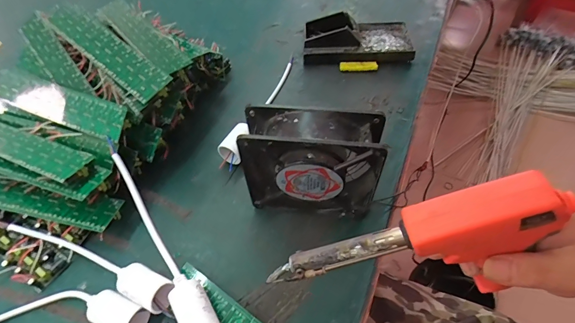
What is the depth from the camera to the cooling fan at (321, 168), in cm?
31.8
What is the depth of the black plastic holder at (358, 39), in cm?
49.7
